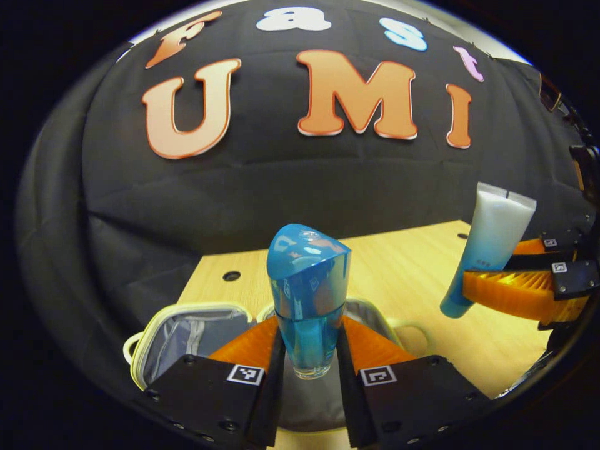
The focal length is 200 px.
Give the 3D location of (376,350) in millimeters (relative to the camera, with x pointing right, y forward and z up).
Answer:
(41, 84, -78)

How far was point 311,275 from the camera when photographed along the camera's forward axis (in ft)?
0.27

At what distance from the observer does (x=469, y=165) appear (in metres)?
0.61

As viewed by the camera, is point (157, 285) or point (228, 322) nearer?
point (228, 322)

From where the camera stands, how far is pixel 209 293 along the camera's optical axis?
0.50m

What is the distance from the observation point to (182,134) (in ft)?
1.40

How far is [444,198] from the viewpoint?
0.69 m

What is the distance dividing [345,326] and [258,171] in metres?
0.50

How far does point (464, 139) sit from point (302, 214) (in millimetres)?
754

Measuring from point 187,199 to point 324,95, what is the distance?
1.695ft

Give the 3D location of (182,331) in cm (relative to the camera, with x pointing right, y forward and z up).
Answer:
(-26.2, 32.1, -25.9)

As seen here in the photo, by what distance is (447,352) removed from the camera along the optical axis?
0.752 ft

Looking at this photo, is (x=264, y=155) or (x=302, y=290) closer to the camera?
(x=302, y=290)

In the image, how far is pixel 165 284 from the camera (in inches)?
24.84

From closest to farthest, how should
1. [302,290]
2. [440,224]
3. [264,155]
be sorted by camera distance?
1. [302,290]
2. [264,155]
3. [440,224]

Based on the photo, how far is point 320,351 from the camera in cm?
10.8

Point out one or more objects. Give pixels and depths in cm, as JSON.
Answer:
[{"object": "bench", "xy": [413, 274], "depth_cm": 49.9}, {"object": "open suitcase", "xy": [188, 331], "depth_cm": 32.3}, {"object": "blue bottle", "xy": [307, 294], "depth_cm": 8.5}]

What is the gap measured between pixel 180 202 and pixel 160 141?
0.743 feet
